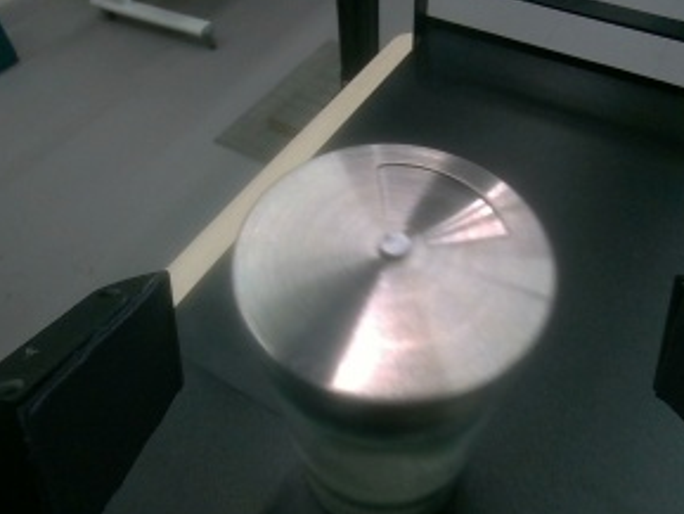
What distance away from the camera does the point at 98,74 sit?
1.827 meters

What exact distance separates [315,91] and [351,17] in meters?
0.403

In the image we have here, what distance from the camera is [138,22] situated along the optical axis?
79.70 inches

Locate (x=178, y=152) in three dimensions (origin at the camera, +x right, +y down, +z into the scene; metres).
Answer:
(-0.487, -0.313, 1.561)

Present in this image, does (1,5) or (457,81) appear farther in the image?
(1,5)

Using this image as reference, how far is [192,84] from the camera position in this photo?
1767 mm

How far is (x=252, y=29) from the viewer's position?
1965mm

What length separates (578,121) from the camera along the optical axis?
0.247 metres

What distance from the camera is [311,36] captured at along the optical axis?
191.8 centimetres

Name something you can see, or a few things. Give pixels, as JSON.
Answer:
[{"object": "cup", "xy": [391, 328]}]

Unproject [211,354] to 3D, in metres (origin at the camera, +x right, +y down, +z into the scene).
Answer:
(-0.046, 0.035, 0.185)

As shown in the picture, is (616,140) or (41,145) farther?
(41,145)

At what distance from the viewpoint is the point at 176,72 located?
1.815 meters

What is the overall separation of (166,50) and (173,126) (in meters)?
0.443

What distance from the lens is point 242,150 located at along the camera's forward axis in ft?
5.104

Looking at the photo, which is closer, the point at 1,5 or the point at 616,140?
the point at 616,140

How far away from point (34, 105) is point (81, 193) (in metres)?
0.499

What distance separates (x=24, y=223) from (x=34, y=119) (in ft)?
1.523
